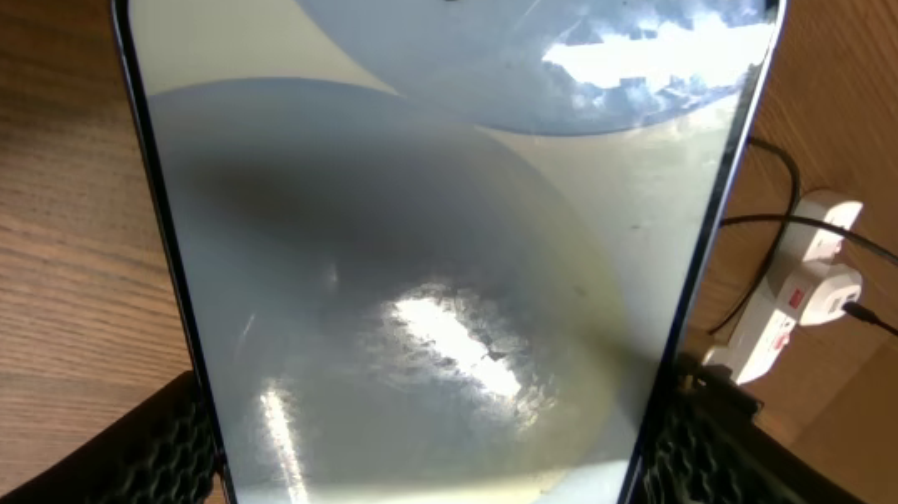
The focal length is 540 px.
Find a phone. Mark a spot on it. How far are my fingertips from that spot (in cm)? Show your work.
Where the fingertips would meet: at (402, 401), depth ≈ 9.5 cm
Phone: at (446, 102), depth ≈ 6.6 cm
Forward = object depth - fingertip depth = 6.6 - 9.5 = -2.9 cm
Right of the fingertips ≈ 0.6 cm
Down from the fingertips ≈ -4.7 cm
Distance = √(forward² + right² + down²) = √((-2.9)² + 0.6² + (-4.7)²) = 5.6 cm
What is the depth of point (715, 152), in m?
0.07
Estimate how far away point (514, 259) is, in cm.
7.6
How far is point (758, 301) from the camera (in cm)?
50.8
